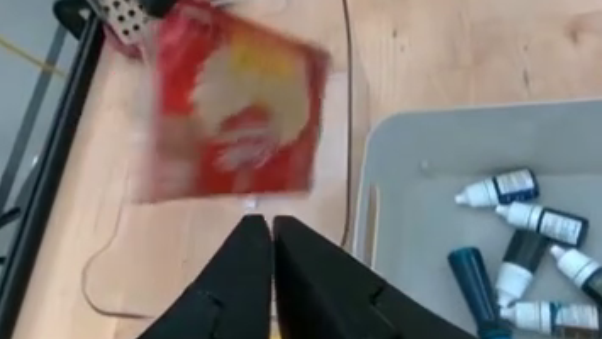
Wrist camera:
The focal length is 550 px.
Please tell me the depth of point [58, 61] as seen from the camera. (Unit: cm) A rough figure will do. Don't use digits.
two hundred nine centimetres
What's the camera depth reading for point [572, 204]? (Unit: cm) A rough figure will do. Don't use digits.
thirty-seven centimetres
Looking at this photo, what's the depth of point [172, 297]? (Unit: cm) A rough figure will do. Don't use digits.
forty-four centimetres
